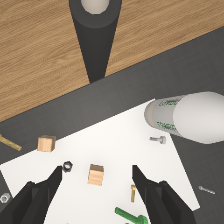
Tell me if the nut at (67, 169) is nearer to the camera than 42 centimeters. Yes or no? Yes
